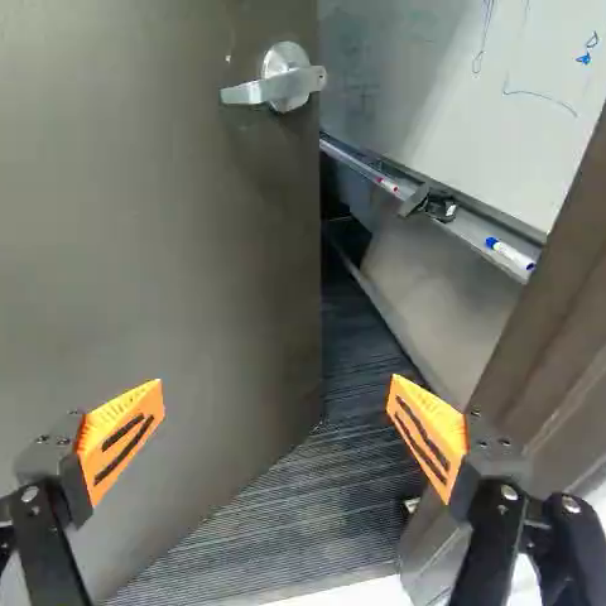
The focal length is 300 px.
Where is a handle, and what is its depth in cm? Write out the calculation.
Location: (285, 78)
Endpoints: (260, 70), (294, 109)
Apparent size = sqrt((294 - 260)**2 + (109 - 70)**2) = 52 px
True size ~ 7.3 cm
Distance from the camera = focal length * true size / apparent size = 300 * 7.3 / 52 = 42.1 cm
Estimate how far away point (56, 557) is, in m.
0.083
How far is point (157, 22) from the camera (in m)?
0.327
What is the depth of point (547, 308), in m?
0.258
